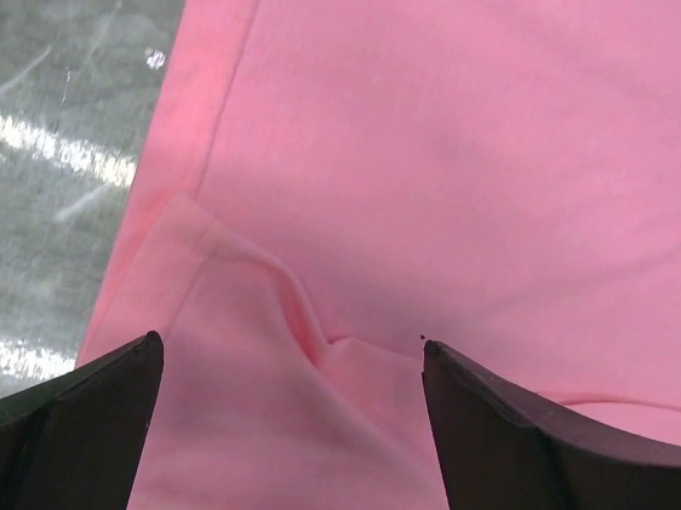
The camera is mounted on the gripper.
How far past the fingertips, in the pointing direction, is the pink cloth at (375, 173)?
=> About 78 mm
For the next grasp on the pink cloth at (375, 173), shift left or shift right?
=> Right
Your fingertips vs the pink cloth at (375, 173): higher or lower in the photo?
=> Lower
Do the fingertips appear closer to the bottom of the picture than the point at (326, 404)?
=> No
